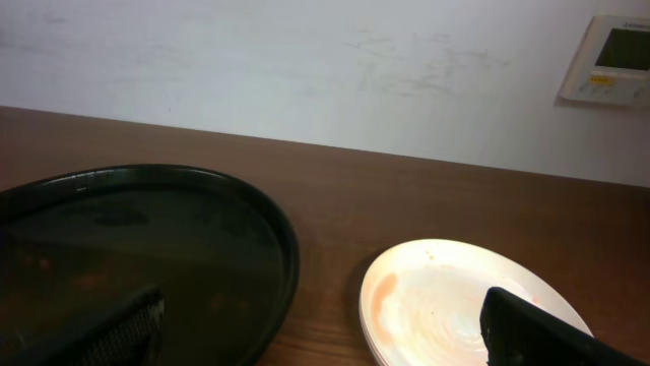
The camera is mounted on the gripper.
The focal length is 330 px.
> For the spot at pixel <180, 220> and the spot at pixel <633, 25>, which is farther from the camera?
the spot at pixel <633, 25>
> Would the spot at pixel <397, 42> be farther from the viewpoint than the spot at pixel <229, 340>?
yes
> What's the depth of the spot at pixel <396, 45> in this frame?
about 53.5 cm
